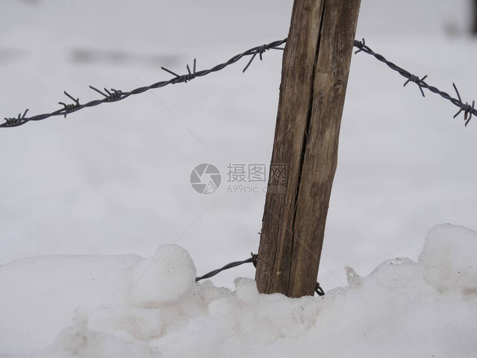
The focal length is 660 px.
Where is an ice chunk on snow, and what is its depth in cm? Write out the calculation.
Pixel: (161, 276)
Edges: (129, 297), (190, 257)
Apparent span = sqrt((190 - 129)^2 + (297 - 257)^2) = 73 px
Actual span: about 11.5 cm
Depth = focal length * actual span / apparent span = 660 * 11.5 / 73 = 104.0 cm
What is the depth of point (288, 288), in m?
1.137
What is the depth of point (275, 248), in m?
1.128
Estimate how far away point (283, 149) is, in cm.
109.0
